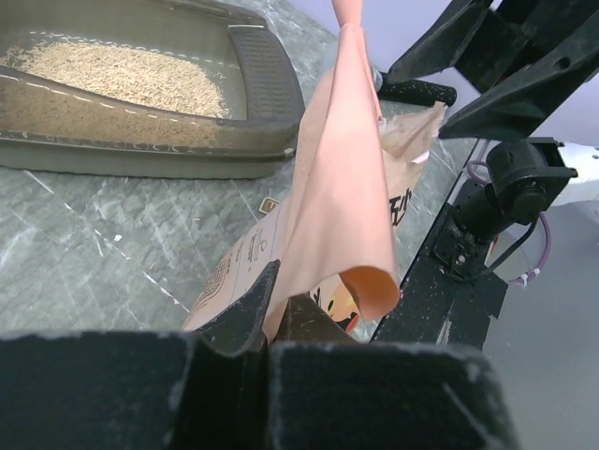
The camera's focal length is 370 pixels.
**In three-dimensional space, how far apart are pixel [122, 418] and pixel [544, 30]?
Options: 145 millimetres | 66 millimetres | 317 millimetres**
317 millimetres

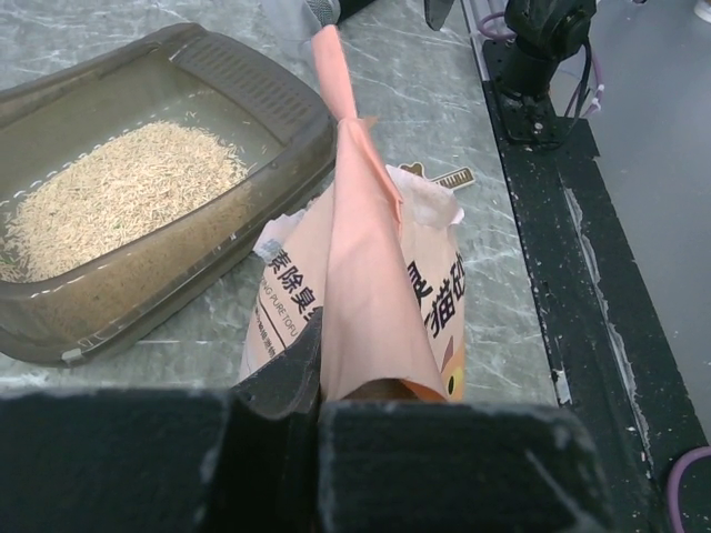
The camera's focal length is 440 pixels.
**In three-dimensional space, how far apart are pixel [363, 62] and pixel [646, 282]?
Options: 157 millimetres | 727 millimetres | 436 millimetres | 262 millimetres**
436 millimetres

